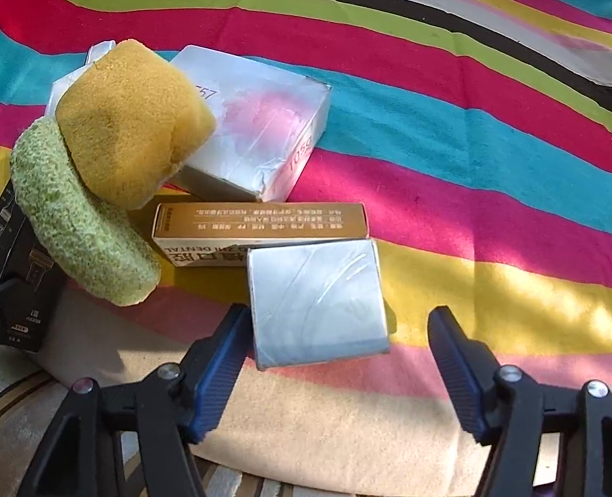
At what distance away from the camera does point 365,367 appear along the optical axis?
0.408 ft

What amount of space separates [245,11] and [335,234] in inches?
8.57

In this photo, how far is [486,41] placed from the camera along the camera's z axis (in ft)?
0.698

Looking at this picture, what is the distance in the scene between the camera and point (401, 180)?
0.502ft

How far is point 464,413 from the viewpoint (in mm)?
73

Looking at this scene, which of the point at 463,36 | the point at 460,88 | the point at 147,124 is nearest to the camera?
the point at 147,124

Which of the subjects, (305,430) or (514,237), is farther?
(514,237)

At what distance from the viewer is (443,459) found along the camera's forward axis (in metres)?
0.110

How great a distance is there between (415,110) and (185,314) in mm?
166

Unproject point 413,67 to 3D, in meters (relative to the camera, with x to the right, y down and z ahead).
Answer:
(0.072, -0.125, 0.187)

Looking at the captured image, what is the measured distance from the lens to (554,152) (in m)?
0.170

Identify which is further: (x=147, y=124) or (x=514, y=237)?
(x=514, y=237)

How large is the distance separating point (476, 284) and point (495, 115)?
125mm

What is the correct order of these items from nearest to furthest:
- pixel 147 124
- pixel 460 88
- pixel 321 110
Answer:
1. pixel 147 124
2. pixel 321 110
3. pixel 460 88

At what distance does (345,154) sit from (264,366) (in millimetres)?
110

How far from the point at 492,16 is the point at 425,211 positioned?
11.41 inches

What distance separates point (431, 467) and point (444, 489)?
0.052ft

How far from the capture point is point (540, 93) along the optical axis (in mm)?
193

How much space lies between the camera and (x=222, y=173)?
0.113 m

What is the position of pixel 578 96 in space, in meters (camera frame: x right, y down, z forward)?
(0.265, -0.147, 0.202)

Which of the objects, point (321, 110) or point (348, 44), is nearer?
point (321, 110)

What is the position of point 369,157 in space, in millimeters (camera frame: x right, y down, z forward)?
(32, -46, 157)

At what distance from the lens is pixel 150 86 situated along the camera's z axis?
8.9 cm
